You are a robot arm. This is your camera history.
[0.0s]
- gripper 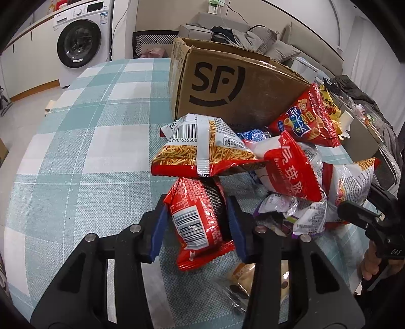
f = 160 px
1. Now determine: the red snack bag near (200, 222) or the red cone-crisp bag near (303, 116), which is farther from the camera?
the red cone-crisp bag
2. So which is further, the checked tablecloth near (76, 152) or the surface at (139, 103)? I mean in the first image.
the surface at (139, 103)
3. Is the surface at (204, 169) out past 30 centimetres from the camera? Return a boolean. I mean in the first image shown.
false
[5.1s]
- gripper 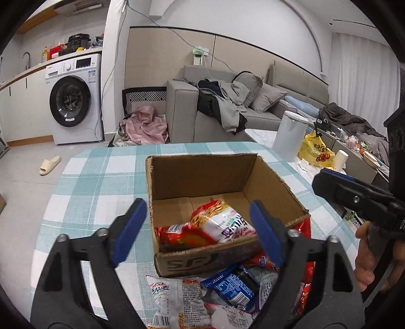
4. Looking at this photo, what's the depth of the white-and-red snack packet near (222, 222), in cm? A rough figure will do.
about 19 centimetres
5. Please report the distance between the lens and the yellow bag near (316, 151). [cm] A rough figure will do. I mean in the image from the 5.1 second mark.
about 80 centimetres
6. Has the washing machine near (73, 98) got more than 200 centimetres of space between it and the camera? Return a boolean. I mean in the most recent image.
false
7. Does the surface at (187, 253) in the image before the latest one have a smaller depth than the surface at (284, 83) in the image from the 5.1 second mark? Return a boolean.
true
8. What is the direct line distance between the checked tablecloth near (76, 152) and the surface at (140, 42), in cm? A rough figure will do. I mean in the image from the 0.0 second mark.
about 223 centimetres
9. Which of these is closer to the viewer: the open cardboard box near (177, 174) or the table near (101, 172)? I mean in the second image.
the open cardboard box
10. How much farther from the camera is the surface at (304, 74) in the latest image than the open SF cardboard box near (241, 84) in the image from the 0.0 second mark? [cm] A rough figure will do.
224 centimetres
